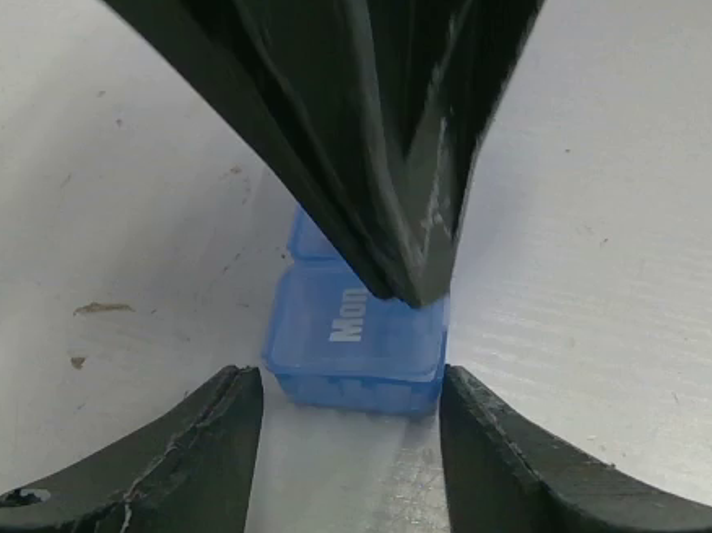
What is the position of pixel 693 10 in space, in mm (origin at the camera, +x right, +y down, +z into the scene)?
(113, -86, 219)

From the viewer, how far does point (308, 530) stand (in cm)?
13.8

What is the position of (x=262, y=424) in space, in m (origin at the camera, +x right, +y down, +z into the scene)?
(-0.023, 0.038, 0.152)

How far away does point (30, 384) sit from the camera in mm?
163

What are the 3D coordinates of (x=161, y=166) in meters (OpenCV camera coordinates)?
(-0.061, -0.031, 0.200)

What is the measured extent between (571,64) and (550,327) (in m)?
0.10

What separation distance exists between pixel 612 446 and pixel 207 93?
0.378ft

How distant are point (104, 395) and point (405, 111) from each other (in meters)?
0.11

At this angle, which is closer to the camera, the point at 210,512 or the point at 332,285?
the point at 210,512

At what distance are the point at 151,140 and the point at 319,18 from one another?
5.85 inches

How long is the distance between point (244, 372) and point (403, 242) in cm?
5.2

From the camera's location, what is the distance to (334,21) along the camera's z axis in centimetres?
7.1

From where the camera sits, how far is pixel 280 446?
0.489 feet

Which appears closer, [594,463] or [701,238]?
[594,463]

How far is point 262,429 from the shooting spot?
0.496 ft

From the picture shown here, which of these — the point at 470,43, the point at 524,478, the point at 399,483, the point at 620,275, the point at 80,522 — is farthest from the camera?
the point at 620,275

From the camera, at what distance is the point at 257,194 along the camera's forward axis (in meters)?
0.19

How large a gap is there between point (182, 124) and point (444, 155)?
0.413 ft

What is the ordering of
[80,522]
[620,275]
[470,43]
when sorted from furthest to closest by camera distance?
[620,275] > [470,43] > [80,522]

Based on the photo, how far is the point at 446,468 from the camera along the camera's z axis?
0.14m

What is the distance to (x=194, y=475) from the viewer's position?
8.9 centimetres

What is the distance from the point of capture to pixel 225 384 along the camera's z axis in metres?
0.13

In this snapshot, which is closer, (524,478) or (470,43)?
(524,478)
